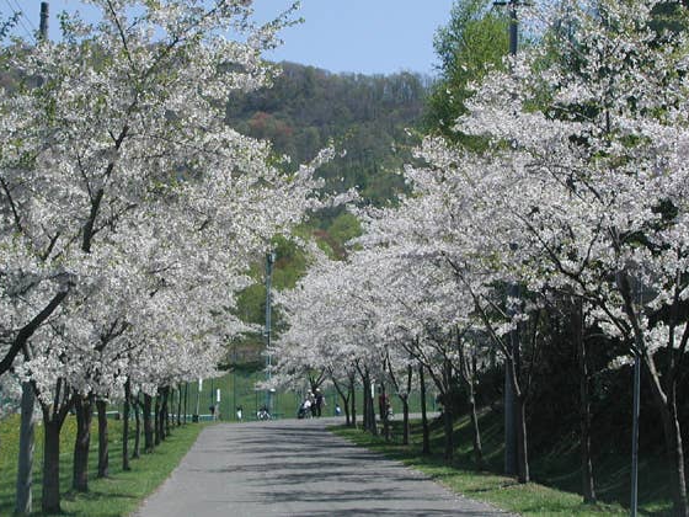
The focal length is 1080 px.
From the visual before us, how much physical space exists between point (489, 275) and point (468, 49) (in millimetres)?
19409

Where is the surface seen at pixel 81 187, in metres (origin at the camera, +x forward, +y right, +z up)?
(12.20, -2.96, 0.80)

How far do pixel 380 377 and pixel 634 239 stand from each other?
24.5 meters

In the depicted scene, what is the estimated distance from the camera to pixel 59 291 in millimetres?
11758

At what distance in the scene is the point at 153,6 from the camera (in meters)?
11.5

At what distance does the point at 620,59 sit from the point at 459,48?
85.7 feet

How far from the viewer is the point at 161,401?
4006cm

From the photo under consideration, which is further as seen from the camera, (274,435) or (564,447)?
(274,435)

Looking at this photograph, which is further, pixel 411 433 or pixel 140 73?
pixel 411 433

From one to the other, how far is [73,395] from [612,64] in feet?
28.7

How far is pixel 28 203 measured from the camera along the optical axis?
39.2 ft

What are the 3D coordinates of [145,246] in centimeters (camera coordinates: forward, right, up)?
(1255, -230, 14)

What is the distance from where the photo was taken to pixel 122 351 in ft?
56.1

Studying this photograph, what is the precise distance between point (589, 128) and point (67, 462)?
22018 mm

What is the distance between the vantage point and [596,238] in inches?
519

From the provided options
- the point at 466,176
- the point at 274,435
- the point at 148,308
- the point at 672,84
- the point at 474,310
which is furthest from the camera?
the point at 274,435

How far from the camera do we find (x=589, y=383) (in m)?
24.3

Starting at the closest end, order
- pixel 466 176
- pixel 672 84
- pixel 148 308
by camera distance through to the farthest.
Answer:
pixel 672 84, pixel 148 308, pixel 466 176

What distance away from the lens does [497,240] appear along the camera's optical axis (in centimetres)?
1633

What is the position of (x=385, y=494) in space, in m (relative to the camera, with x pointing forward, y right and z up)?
(18.94, 0.72, -4.11)

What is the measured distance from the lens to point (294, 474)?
23.9 m

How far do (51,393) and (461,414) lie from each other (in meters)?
28.8

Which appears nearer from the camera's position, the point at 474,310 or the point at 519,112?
the point at 519,112
